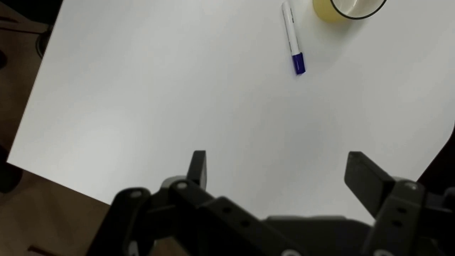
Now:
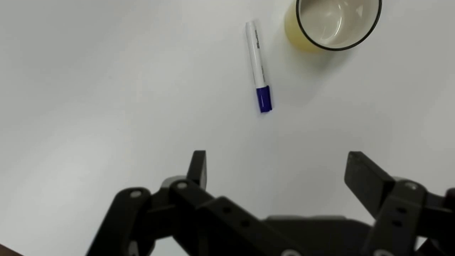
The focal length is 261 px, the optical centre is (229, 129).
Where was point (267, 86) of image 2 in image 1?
[301, 53]
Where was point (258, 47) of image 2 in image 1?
[293, 22]
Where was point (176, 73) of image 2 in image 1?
[228, 48]
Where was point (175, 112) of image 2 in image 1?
[228, 80]
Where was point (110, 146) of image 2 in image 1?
[178, 112]
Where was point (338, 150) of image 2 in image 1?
[358, 100]
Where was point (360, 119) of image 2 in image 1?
[374, 74]
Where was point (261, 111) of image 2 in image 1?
[297, 73]
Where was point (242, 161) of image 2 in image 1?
[283, 116]
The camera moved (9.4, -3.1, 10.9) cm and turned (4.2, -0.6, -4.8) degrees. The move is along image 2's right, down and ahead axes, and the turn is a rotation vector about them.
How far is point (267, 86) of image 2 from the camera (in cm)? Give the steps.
In image 1: (301, 53)
Lens distortion: small
Without the rotation = (301, 53) rotated by (-4.2, 0.6, 4.8) degrees = (308, 79)
Parallax in x = 308 - 267 = 41 px
Pixels from centre = 308 - 229 = 79 px
Depth = (focal length · move right - pixels from centre · move ahead) / parallax = (261 · 9.4 - 79 · 10.9) / 41 = (2453.4 - 861.1) / 41 = 1592.3 / 41 = 38.8 cm
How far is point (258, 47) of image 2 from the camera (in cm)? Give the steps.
In image 1: (293, 22)
Lens distortion: small
Without the rotation = (293, 22) rotated by (-4.2, 0.6, 4.8) degrees = (302, 49)
Parallax in x = 302 - 258 = 44 px
Pixels from centre = 302 - 229 = 73 px
Depth = (focal length · move right - pixels from centre · move ahead) / parallax = (261 · 9.4 - 73 · 10.9) / 44 = (2453.4 - 795.7) / 44 = 1657.7 / 44 = 37.7 cm
